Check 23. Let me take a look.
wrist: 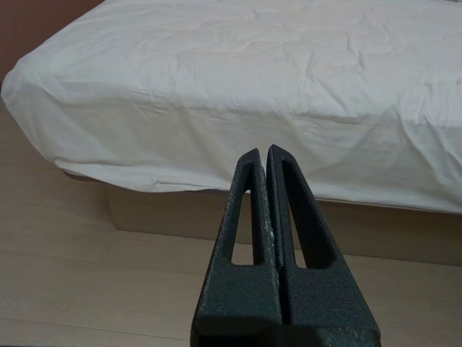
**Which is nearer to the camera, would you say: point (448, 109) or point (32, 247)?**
In the depth comparison of point (448, 109) and point (32, 247), the closer one is point (448, 109).

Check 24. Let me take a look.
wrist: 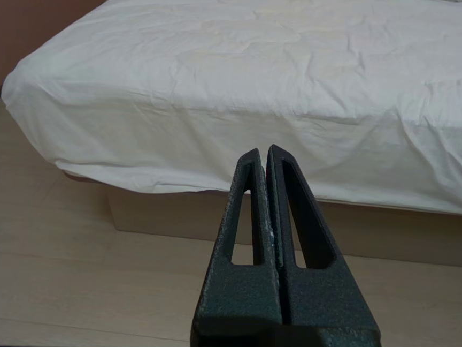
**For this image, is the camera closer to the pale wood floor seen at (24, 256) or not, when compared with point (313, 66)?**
No

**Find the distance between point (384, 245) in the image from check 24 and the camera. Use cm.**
The depth at point (384, 245) in the image from check 24 is 107.9 cm.

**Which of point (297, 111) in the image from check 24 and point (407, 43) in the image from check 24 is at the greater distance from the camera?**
For point (297, 111) in the image from check 24 versus point (407, 43) in the image from check 24, the deeper object is point (407, 43) in the image from check 24.

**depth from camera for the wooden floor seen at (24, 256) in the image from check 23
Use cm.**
The wooden floor seen at (24, 256) in the image from check 23 appears at a camera distance of 105.9 cm.

